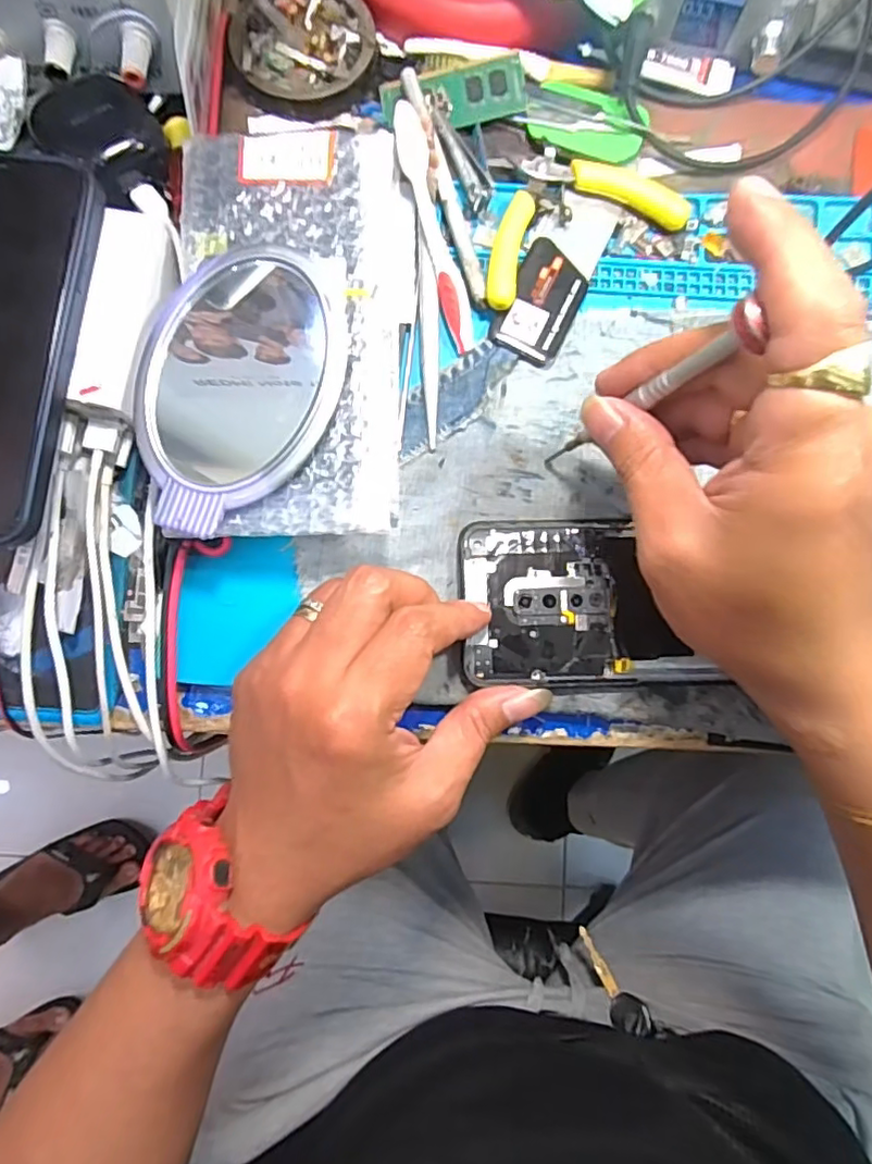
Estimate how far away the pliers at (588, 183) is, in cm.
29.6
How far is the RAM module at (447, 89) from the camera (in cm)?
30.5
